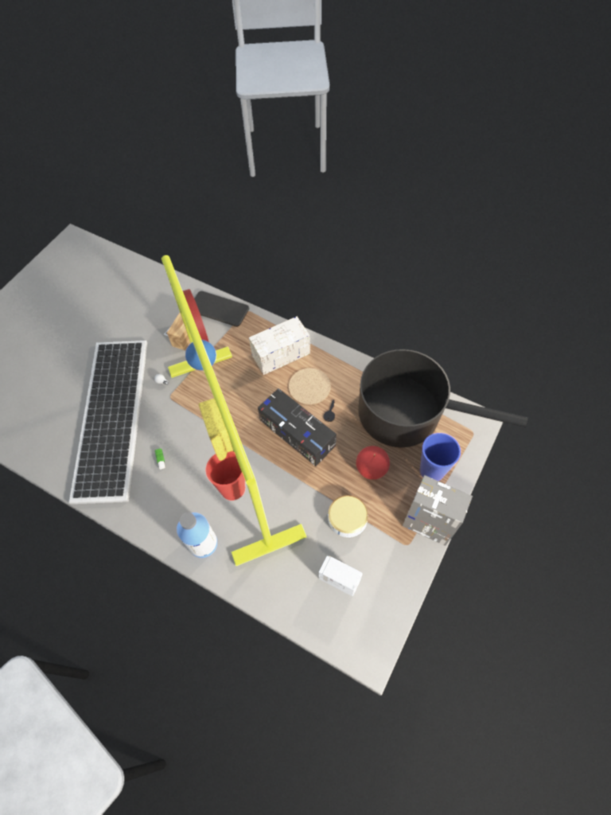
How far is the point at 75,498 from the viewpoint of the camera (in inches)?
49.14

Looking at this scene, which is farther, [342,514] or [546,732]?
[546,732]

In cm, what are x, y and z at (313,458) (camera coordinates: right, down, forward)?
(1.7, 11.5, 125.8)

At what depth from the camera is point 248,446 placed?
1.31 metres

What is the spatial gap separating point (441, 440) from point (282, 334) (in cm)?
45.8

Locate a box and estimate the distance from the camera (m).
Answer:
(297, 426), 1.260 m

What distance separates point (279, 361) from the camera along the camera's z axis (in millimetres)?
1396

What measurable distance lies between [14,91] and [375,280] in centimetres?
261.7

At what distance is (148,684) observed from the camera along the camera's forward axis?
1.84 meters

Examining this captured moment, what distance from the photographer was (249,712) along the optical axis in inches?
70.60

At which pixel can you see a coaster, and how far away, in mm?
[309, 386], 1385 mm

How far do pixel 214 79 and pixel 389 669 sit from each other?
3534mm

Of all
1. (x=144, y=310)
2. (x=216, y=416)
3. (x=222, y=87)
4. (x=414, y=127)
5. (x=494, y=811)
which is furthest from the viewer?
(x=222, y=87)

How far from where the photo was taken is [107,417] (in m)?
1.34

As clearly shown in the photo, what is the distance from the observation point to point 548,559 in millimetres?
2005

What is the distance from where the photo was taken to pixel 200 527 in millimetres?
1089

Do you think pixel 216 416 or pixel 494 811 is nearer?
pixel 216 416

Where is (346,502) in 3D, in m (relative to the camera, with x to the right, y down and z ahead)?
(0.088, 0.205, 1.207)

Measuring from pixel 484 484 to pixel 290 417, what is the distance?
3.826 ft
